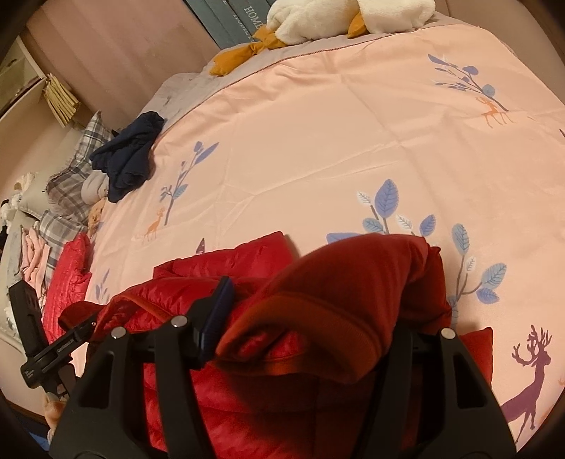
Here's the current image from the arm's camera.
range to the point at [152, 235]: 35.9 cm.
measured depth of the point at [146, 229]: 38.3 cm.
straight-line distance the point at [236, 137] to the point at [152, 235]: 24.9 cm.
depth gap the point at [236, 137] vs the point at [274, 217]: 14.9 cm.
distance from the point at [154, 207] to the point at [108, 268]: 21.7 cm.
